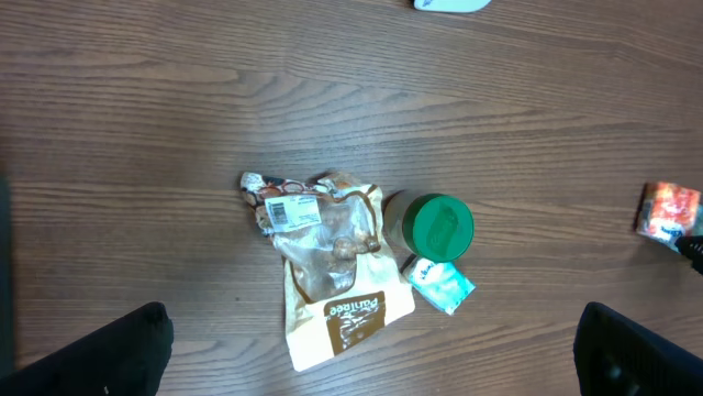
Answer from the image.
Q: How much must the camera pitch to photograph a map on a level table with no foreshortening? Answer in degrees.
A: 15
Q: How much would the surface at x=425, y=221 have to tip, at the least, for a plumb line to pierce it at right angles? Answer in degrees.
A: 2
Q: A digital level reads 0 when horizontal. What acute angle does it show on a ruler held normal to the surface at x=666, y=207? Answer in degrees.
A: 79
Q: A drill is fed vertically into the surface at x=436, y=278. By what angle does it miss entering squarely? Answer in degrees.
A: 5
